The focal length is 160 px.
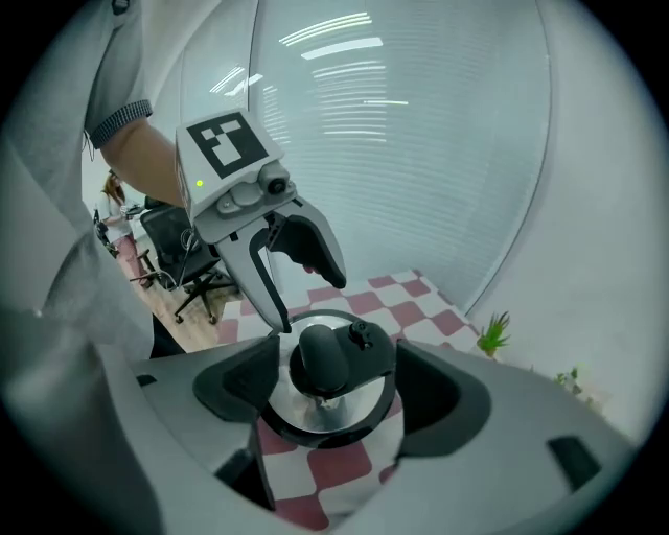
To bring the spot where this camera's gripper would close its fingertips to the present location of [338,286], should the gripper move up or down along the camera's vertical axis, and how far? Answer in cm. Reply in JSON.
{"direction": "up", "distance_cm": 2.8}

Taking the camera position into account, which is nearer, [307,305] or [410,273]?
[307,305]

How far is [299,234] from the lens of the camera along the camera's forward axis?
6.93 inches

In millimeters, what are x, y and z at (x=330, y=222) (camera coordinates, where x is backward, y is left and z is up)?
(-609, 20, 166)

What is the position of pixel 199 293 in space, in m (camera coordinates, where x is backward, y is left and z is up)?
(-1.148, 1.221, -0.258)

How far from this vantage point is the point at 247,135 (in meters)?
0.10

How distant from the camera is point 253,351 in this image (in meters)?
0.06

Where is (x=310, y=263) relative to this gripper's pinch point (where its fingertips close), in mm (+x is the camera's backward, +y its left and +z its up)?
(-80, 23, 54)

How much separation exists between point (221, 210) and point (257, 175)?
0.142 feet

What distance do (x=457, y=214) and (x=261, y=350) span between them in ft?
1.78

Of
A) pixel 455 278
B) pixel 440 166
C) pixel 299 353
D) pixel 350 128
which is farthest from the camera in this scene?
pixel 455 278

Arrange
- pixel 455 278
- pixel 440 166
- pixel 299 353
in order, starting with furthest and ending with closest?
1. pixel 455 278
2. pixel 440 166
3. pixel 299 353

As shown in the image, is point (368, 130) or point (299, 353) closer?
point (299, 353)

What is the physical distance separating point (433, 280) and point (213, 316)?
59.95 inches

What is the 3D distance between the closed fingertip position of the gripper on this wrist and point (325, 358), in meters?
0.11

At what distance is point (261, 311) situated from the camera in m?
0.12

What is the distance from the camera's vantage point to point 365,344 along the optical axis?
0.780 ft

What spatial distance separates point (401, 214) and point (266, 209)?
0.45 metres

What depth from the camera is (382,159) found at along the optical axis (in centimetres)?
41.5

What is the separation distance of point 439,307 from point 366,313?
20.9 cm

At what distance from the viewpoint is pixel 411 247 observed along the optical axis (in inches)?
20.04

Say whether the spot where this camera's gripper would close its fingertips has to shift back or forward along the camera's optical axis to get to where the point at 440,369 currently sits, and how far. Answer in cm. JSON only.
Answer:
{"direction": "back", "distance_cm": 5.5}

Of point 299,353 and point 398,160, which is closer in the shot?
point 299,353

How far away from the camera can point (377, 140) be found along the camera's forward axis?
391mm

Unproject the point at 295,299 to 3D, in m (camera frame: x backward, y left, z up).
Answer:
(-0.392, 0.103, -0.089)

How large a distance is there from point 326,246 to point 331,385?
0.17 m

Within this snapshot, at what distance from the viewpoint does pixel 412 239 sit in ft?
1.63
